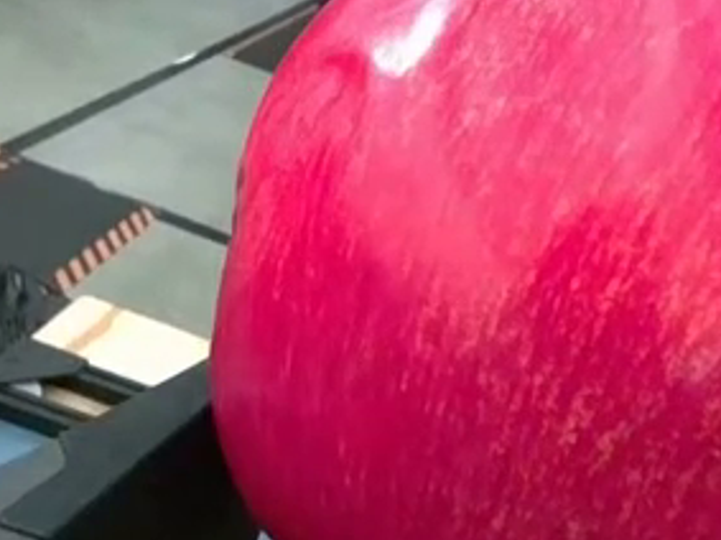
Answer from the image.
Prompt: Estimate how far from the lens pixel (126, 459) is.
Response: 75 mm

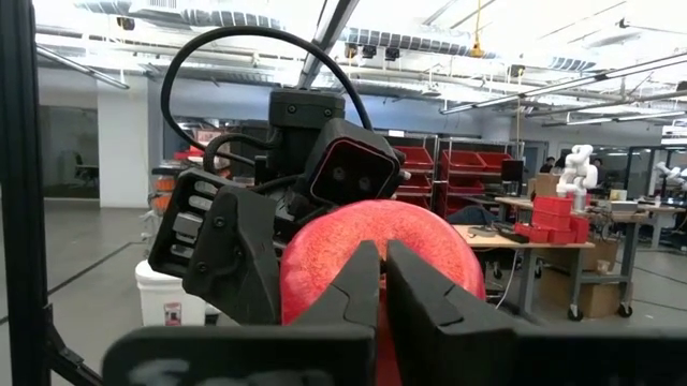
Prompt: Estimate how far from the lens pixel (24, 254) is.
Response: 492 mm

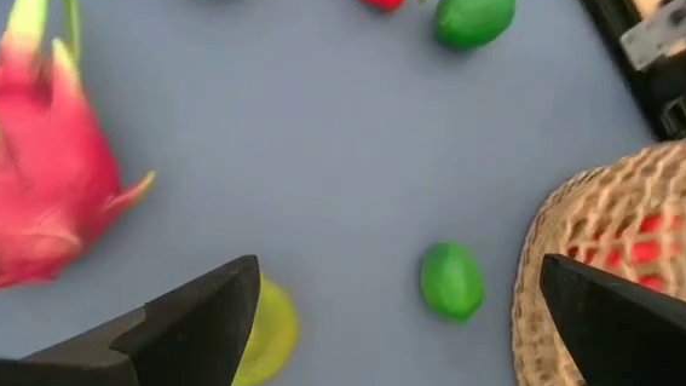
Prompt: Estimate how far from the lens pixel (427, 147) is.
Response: 378 mm

